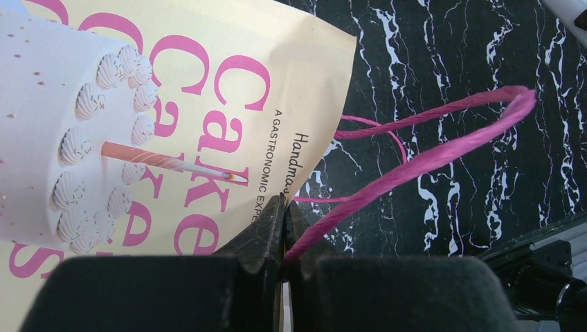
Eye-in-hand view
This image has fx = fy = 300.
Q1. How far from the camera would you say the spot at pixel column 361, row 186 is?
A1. Around 340mm

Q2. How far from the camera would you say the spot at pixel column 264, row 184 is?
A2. Around 151mm

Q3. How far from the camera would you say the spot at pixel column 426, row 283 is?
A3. Around 33mm

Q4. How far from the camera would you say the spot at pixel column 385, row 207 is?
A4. Around 352mm

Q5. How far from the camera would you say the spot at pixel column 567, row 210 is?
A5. Around 453mm

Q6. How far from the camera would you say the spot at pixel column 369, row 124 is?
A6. Around 337mm

